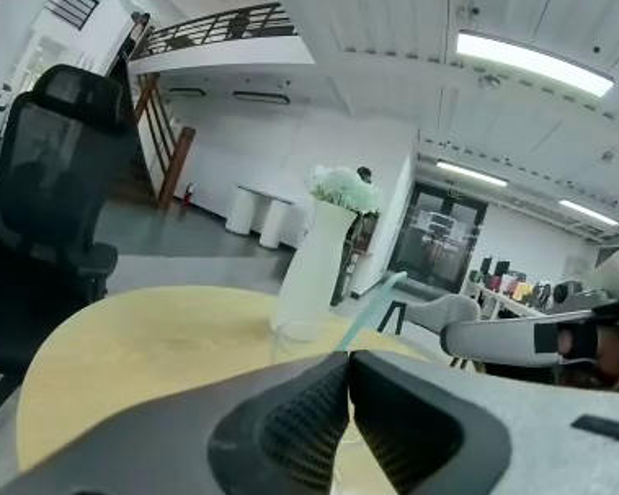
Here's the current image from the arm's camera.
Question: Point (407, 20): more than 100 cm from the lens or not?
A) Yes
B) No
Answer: A)

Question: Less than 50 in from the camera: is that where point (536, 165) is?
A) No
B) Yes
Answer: A)

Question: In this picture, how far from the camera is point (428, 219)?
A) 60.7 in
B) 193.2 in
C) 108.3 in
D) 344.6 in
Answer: B)

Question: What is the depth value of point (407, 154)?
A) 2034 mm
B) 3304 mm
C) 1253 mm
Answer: B)

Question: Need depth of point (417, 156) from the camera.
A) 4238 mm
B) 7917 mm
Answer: A)

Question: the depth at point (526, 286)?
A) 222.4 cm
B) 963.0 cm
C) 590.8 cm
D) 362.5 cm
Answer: A)

